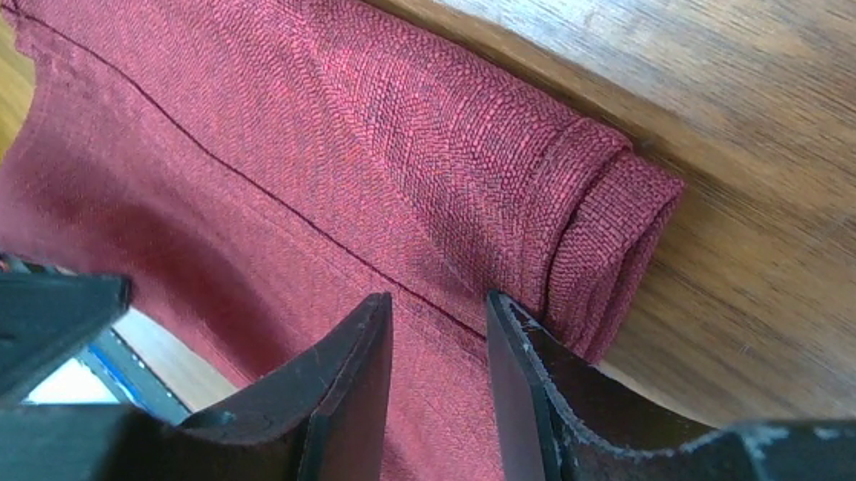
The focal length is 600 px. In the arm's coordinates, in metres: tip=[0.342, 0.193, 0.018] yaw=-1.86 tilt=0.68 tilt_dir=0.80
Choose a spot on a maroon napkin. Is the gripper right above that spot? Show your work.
Maroon napkin: pixel (247, 143)
Going straight down, the gripper lands at: (457, 289)
Gap right in the picture ≈ -0.078 m
Gap up in the picture ≈ 0.021 m
Picture right, in the arm's axes = (cos(yaw), sin(yaw)) = (cos(-1.86), sin(-1.86)) = (-0.285, -0.958)
Picture up, in the arm's axes = (-sin(yaw), cos(yaw)) = (0.958, -0.285)
Move = gap right × picture right + gap up × picture up = -0.078 × (-0.285, -0.958) + 0.021 × (0.958, -0.285) = (0.042, 0.069) m
Goal = tip + move = (0.342, 0.193) + (0.042, 0.069) = (0.384, 0.262) m
Length of the move = √(0.042² + 0.069²) = 0.081 m
Lined up (within 0.02 m)? 0.081 ≥ 0.02, so no
